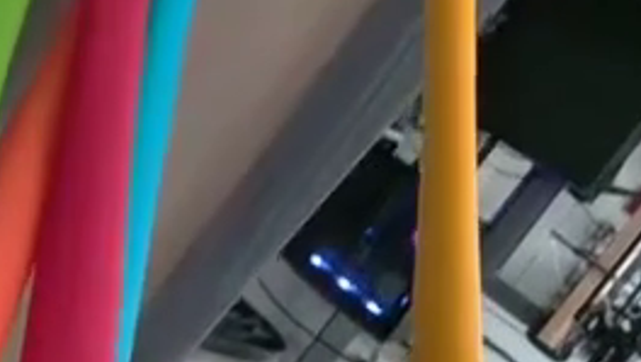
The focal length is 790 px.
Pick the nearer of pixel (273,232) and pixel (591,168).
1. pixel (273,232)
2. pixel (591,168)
1
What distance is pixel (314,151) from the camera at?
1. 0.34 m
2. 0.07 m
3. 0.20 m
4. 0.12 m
1
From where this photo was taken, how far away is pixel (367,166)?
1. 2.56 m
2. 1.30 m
1
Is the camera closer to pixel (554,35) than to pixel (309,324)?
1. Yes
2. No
1
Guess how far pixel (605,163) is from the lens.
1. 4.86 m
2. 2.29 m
2
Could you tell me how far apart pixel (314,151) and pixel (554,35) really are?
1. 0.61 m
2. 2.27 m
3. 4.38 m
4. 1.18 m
2
